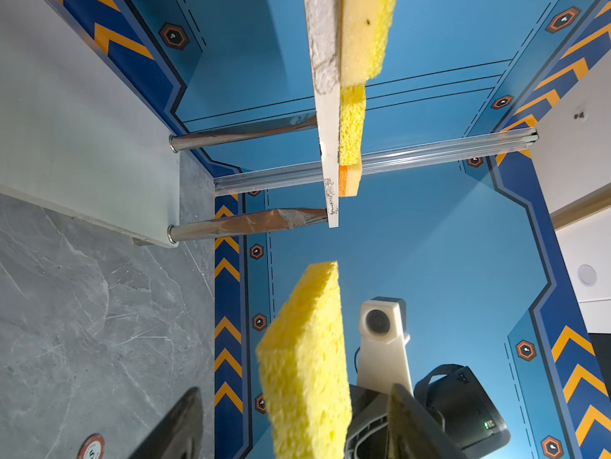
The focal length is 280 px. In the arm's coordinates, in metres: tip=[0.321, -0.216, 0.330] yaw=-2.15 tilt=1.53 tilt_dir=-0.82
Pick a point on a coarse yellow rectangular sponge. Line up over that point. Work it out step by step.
Coarse yellow rectangular sponge: at (358, 28)
Going straight down, the gripper lands at: (294, 404)
Offset right in the image ~ -0.081 m (as if seen from straight overhead; perspective puts the point's pixel right of the landing spot)
Offset up in the image ~ 0.108 m
Image right, in the arm's axes = (cos(yaw), sin(yaw)) = (cos(-2.15), sin(-2.15)) = (-0.547, -0.837)
Image up, in the arm's axes = (-sin(yaw), cos(yaw)) = (0.837, -0.547)
Move = offset right * image right + offset up * image up = -0.081 * (-0.547, -0.837) + 0.108 * (0.837, -0.547) = (0.135, 0.009) m
Target = tip + move = (0.321, -0.216) + (0.135, 0.009) = (0.456, -0.207) m
Length of the move = sqrt(0.135**2 + 0.009**2) = 0.135 m
Lined up before moving (within 0.02 m)? 0.135 >= 0.02, so no
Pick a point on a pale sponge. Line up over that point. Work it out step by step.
Pale sponge: at (310, 416)
Going straight down, the gripper lands at: (294, 404)
Offset right in the image ~ 0.012 m
Offset up in the image ~ 0.000 m
Image right, in the arm's axes = (cos(yaw), sin(yaw)) = (cos(-2.15), sin(-2.15)) = (-0.547, -0.837)
Image up, in the arm's axes = (-sin(yaw), cos(yaw)) = (0.837, -0.547)
Move = offset right * image right + offset up * image up = 0.012 * (-0.547, -0.837) + 0.000 * (0.837, -0.547) = (-0.007, -0.010) m
Target = tip + move = (0.321, -0.216) + (-0.007, -0.010) = (0.314, -0.226) m
Length of the move = sqrt((-0.007)**2 + (-0.010)**2) = 0.012 m
Lined up before moving (within 0.02 m)? 0.012 < 0.02, so yes
